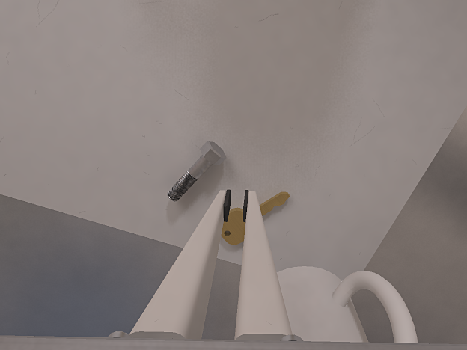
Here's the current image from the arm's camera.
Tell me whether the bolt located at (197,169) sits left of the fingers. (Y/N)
Y.

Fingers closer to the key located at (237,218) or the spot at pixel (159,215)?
The closer one is the key located at (237,218).

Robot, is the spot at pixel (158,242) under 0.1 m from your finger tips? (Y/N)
Y.

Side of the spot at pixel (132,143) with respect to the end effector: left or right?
Should be left.

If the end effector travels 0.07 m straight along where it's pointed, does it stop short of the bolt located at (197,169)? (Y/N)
N.

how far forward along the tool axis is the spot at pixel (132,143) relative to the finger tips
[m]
0.039 m along the approach axis.

